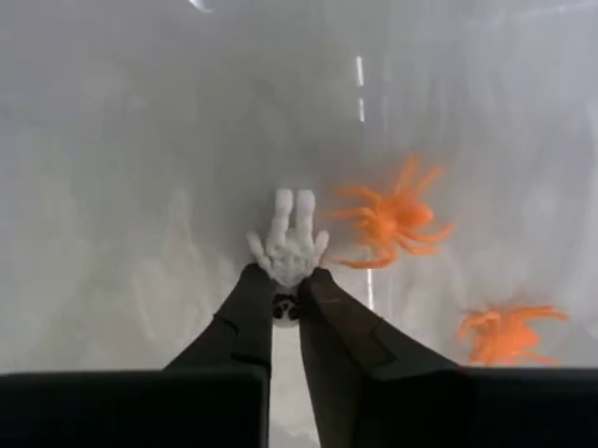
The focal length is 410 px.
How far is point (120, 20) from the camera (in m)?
0.087
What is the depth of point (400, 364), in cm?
6.0
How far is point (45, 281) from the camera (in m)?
0.113
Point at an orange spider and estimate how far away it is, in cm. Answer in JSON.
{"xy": [505, 336], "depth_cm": 11.8}
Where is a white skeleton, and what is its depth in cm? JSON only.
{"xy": [289, 259], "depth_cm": 10.2}
